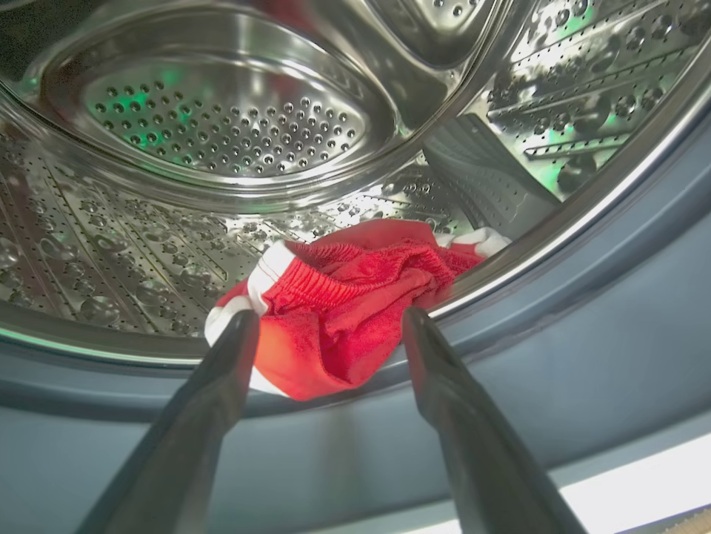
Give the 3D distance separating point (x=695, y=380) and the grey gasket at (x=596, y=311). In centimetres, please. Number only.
3.4

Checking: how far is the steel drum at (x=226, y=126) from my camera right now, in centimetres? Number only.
36.4

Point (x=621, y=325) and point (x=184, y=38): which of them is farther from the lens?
point (x=184, y=38)

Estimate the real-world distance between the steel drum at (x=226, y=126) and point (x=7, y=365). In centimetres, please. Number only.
28.7

